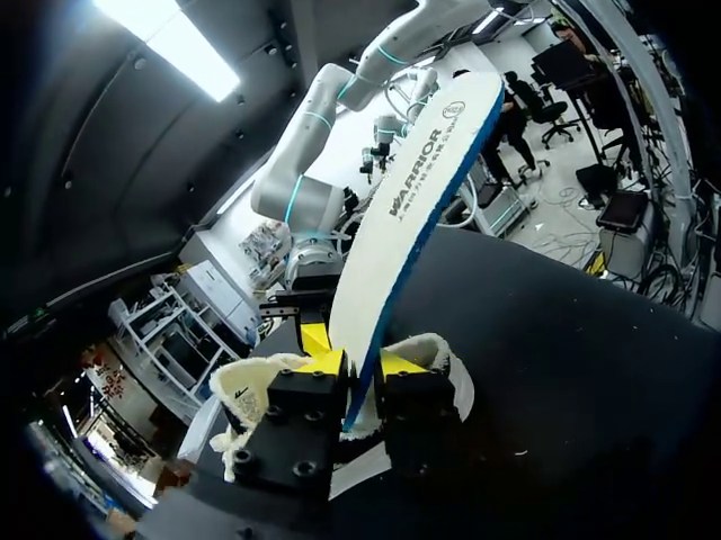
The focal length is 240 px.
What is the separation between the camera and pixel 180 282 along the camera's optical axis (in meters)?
3.132

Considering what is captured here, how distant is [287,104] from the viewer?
3.772 m

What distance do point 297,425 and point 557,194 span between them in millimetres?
2210

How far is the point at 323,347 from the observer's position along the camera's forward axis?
0.530 feet

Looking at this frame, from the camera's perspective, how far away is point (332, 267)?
31.1 centimetres

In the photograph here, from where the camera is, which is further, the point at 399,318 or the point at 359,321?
the point at 399,318

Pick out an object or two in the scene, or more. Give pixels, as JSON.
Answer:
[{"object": "insole", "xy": [424, 190]}]

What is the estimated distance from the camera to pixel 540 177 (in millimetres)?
1802

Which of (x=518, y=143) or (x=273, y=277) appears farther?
(x=273, y=277)

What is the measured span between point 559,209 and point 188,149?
14.988ft

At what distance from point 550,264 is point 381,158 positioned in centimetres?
137.7

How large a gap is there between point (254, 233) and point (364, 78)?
15.077 ft

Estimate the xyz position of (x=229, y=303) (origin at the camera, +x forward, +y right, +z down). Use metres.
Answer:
(3.827, -2.437, 0.709)

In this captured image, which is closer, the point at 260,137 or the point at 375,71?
the point at 375,71

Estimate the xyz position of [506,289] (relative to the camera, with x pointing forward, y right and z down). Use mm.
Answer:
(198, 138, 24)

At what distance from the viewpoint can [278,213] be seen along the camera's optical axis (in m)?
0.384

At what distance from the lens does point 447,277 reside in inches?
11.54

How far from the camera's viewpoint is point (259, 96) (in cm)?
298.7
